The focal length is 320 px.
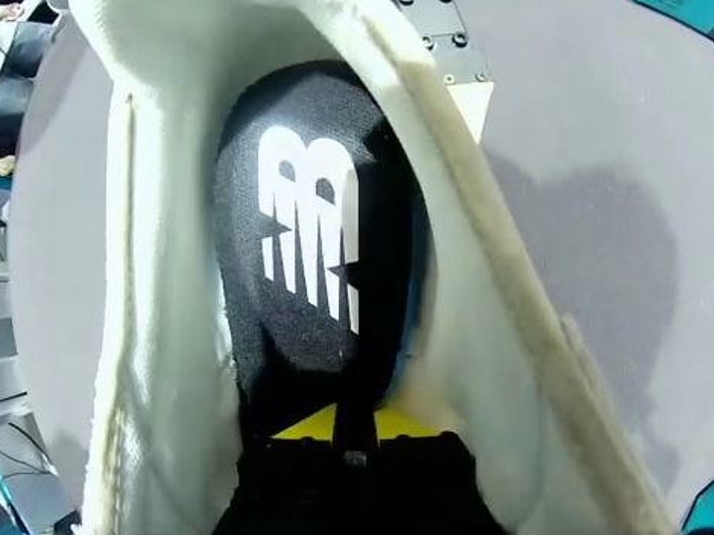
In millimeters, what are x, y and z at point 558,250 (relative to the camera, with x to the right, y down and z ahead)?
(79, -8, 109)

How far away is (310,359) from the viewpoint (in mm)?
100

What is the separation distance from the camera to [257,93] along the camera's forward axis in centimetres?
9.1

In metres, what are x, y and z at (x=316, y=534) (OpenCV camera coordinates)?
(-0.009, 0.056, 0.051)

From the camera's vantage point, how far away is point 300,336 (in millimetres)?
100

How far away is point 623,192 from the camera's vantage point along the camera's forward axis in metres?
0.101

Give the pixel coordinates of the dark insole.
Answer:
[304, 228]

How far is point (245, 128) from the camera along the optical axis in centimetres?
9.2

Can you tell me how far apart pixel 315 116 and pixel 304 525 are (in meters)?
0.109

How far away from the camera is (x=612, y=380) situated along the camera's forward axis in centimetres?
10.9

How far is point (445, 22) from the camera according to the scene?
84 millimetres

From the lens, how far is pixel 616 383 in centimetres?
10.9
